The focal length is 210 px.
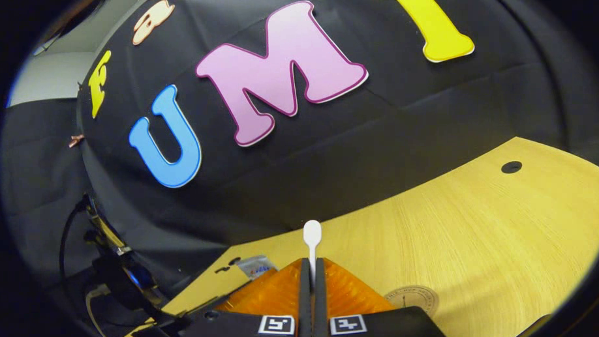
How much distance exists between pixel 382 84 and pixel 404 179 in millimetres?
266

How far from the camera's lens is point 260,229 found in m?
0.638

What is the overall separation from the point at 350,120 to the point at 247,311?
44.5 centimetres

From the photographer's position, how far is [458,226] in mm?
261

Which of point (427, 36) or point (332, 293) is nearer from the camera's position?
point (332, 293)

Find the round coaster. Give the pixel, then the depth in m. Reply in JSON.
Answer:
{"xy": [412, 300], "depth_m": 0.187}

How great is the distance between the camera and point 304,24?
14.94 inches

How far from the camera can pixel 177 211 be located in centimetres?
65.3

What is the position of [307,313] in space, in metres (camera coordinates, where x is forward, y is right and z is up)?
(0.074, 0.003, -0.075)

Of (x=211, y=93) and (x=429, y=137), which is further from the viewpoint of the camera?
(x=211, y=93)

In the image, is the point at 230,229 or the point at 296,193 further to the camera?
the point at 230,229

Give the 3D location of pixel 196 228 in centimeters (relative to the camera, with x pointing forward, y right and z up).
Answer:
(67.1, -37.7, -24.8)

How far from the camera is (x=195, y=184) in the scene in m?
0.600

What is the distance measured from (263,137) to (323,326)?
47.8cm

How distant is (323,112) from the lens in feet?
1.487

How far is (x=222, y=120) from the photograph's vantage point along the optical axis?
50.3 centimetres

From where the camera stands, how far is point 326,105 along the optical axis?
0.446 m

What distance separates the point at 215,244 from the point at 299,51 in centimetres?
76.2
